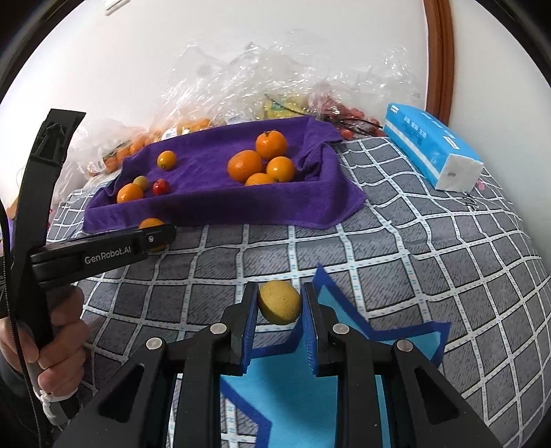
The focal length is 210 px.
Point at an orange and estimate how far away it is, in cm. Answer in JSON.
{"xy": [245, 164], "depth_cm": 22.9}
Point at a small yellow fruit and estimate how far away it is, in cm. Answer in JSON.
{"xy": [280, 299], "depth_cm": 10.3}
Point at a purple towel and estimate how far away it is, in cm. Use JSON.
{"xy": [320, 198], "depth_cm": 17.7}
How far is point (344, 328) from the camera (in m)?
0.075
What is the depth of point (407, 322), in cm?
11.2
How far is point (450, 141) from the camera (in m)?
0.175
